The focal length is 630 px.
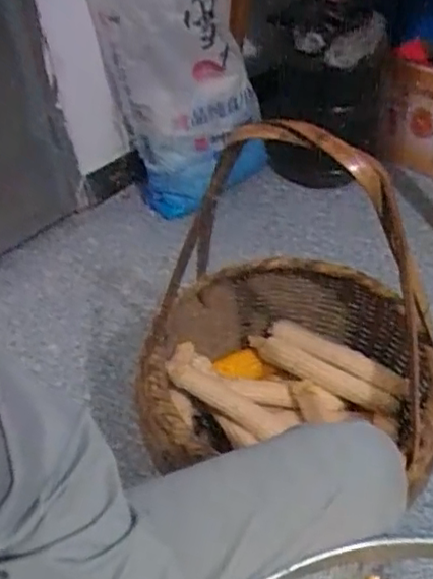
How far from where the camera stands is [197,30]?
1.126 m

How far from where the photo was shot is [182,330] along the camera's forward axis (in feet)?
3.125

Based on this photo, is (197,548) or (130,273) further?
(130,273)

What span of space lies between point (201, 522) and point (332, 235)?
987 mm

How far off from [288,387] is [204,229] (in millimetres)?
306

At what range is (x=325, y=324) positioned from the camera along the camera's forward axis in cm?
97.4

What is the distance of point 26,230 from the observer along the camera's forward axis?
1.366m

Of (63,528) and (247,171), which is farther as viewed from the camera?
(247,171)

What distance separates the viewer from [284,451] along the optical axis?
0.501m

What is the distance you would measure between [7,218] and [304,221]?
63.2 cm

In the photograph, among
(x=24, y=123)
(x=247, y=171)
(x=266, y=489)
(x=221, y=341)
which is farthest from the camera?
(x=247, y=171)

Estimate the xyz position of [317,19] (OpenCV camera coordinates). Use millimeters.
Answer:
(181, -482, 1142)

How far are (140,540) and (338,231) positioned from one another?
1.028 meters

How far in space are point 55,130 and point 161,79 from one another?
28.5 cm

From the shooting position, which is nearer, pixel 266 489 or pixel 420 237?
pixel 266 489

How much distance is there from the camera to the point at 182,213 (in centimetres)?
137.7

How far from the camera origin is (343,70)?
1.272 meters

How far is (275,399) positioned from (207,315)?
6.47 inches

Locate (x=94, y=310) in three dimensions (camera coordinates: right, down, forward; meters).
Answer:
(-0.240, 0.042, 1.249)

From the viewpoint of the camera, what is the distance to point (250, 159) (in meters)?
1.430

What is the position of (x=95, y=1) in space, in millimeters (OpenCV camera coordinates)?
(-210, -497, 1113)

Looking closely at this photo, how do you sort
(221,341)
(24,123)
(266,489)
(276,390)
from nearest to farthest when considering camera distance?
(266,489), (276,390), (221,341), (24,123)

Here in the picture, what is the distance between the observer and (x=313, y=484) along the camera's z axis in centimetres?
48.8
